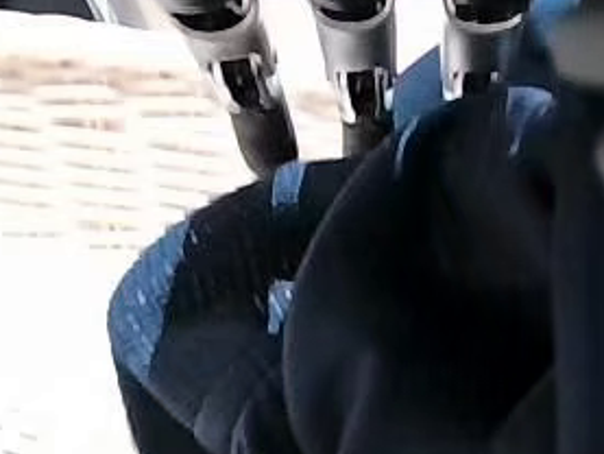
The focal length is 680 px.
What's the 3D distance the surface at x=312, y=433 to the surface at x=175, y=306, in mm? No need to be exact.
=> 43 mm.
the surface at x=589, y=160 further than 210 mm from cam
=> No.
The surface at x=5, y=75 or the surface at x=452, y=14: which one is farther away from the camera?
=> The surface at x=5, y=75.
how far away is the surface at x=378, y=162 from the camera in this shot
I need it in mm. No need to be exact.
=> 118 mm.
What's the range from the camera to the surface at x=35, y=123, in mm? No need to be exact.
=> 220 mm.
What's the distance to the surface at x=312, y=433 from the camera position, in mm? No need to be exact.
=> 102 mm.
Along the viewing direction, how far away is the surface at x=175, y=306, in mm? No need to be exact.
=> 133 mm.
I need the actual distance from the surface at x=589, y=160 to the surface at x=35, y=123, not the on-screen one. I need it in mm. No need to be exact.
=> 171 mm.
